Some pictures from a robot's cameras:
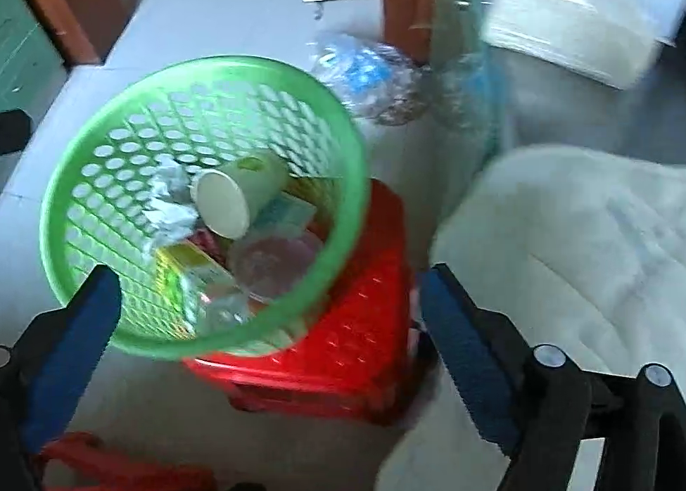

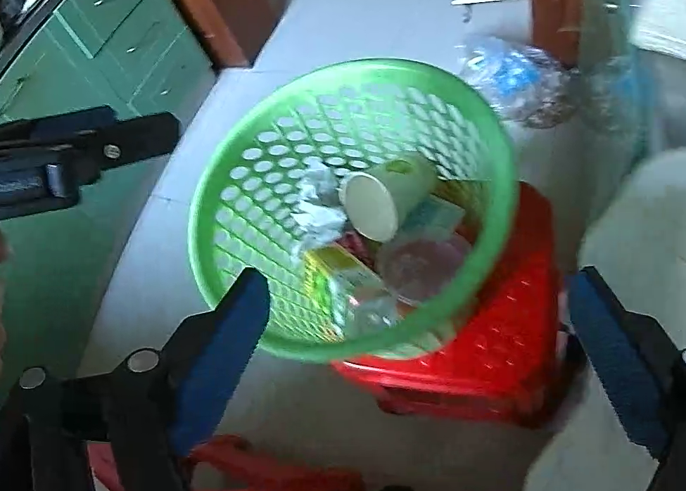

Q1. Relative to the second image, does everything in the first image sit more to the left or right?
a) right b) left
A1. b

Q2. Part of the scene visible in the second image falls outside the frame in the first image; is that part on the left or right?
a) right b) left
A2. b

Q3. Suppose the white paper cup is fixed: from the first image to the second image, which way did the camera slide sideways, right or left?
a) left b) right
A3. a

